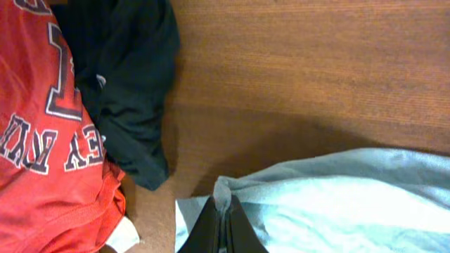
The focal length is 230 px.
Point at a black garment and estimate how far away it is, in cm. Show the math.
Pixel: (121, 31)
Endpoints: (84, 103), (174, 75)
Span in pixels = √((174 - 84)² + (103 - 75)²) = 94 px
Real span ≈ 10.8 cm
Depth = focal length · real span / span in pixels = 230 · 10.8 / 94 = 26.4 cm
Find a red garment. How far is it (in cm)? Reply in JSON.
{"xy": [63, 200], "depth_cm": 23.5}
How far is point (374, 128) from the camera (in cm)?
23.8
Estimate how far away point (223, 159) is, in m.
0.266
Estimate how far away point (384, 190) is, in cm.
20.7
